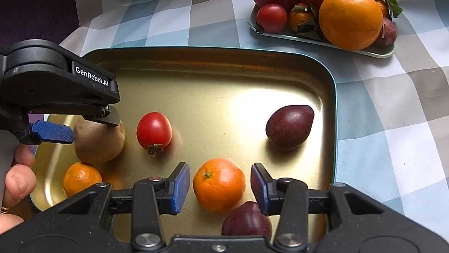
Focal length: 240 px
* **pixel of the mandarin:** [219, 186]
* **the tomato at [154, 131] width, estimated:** 0.033 m
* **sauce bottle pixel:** Can't see any sauce bottle
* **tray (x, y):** [217, 52]
